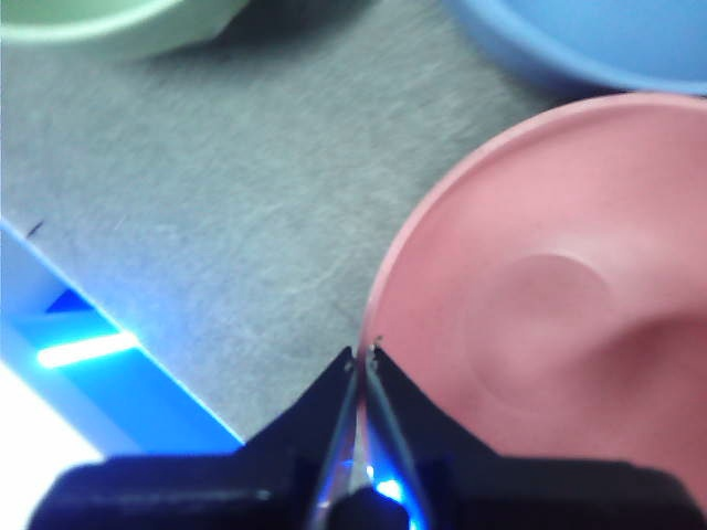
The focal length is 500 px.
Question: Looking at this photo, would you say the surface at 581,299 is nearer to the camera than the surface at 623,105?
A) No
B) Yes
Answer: A)

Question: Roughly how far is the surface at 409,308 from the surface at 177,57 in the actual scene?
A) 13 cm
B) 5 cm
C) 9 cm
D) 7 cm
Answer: A)

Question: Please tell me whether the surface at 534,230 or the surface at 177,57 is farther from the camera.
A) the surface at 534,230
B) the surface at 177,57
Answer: B)

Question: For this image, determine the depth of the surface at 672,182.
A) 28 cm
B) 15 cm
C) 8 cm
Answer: B)

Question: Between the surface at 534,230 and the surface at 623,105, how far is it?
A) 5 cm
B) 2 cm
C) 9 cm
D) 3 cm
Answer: A)

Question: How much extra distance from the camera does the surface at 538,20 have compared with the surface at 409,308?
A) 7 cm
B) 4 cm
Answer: B)

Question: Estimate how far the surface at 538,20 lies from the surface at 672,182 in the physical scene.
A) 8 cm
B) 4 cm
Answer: A)

